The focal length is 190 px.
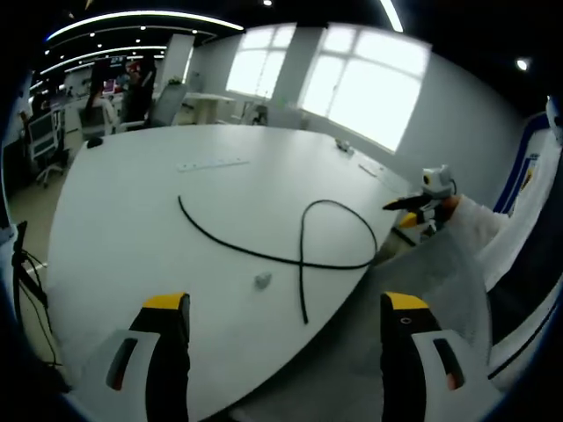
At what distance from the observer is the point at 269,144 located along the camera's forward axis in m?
1.01

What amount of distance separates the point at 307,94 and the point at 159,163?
110.65 inches

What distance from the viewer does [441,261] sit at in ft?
0.75

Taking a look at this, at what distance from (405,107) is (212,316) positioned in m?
2.69

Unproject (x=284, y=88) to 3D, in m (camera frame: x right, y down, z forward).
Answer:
(0.001, -2.162, 2.740)

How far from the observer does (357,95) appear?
2097mm

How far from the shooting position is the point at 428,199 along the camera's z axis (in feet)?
1.15

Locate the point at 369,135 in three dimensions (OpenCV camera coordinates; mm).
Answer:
(1156, -1046, 2214)

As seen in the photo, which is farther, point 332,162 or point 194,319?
point 332,162

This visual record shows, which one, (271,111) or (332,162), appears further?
(271,111)

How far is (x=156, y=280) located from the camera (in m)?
0.24

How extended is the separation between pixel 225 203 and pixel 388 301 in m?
0.44

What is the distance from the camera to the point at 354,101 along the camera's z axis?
7.101 feet

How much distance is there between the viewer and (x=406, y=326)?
0.06 m

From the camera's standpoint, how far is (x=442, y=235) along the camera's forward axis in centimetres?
27.2

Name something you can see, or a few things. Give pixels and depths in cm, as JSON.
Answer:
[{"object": "gland", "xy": [262, 281], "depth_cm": 31.2}]

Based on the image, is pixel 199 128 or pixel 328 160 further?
pixel 328 160

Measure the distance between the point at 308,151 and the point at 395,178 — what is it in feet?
3.11
